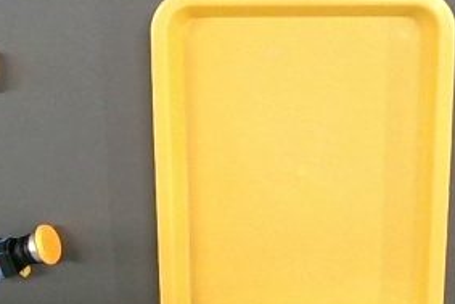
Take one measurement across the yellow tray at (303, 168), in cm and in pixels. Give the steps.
Actual size ~ 26.6 cm
Edge pixels: (155, 169), (450, 169)
Size in the image = 450 - 155 = 295 px
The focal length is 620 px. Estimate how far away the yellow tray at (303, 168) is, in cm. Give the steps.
Distance = focal length * actual size / size in the image = 620 * 26.6 / 295 = 55.9 cm
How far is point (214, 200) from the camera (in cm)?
59.4
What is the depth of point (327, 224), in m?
0.596
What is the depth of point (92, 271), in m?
0.612
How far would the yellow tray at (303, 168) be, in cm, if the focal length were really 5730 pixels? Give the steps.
Distance = focal length * actual size / size in the image = 5730 * 26.6 / 295 = 516.7 cm
